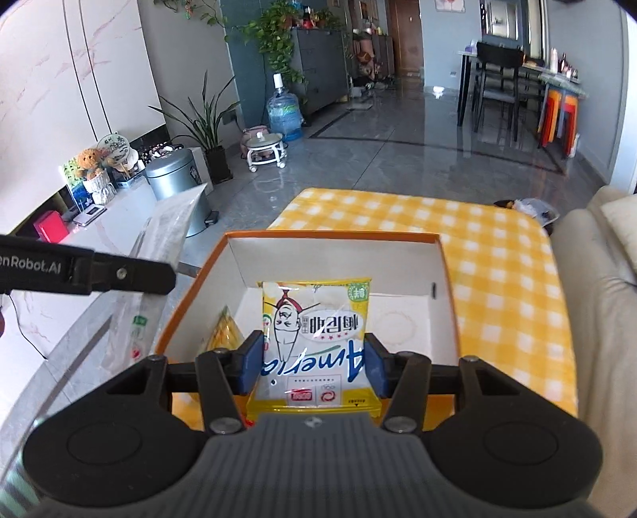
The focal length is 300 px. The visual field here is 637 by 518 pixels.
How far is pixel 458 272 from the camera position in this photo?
1.471 ft

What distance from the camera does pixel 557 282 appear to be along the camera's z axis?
0.393 meters

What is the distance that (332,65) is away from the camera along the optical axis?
2.651 m

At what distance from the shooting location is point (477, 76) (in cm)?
200.2

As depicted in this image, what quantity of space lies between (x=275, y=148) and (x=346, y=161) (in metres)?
0.467

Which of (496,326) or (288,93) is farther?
(288,93)

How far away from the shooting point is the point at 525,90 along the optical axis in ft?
6.530

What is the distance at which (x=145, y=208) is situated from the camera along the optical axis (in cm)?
132.4

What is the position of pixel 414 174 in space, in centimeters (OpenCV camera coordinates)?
(58.4, -55.6, 162.7)

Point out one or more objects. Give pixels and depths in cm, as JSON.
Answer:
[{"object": "open orange-rimmed box", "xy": [448, 287], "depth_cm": 28.6}, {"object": "checked counter", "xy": [498, 255], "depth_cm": 46.0}, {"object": "yellow-and-white snack bag", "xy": [317, 319], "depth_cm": 13.7}]

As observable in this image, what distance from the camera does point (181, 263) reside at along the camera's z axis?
1222 millimetres

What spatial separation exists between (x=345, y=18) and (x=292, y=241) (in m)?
4.445

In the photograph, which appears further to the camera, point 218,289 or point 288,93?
point 288,93

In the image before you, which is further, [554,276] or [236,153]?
[236,153]

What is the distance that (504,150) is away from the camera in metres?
1.849

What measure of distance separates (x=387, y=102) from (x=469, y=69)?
1223 millimetres

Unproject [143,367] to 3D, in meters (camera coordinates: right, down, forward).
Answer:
(-0.053, 0.031, 0.078)

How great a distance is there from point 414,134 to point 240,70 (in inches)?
58.41
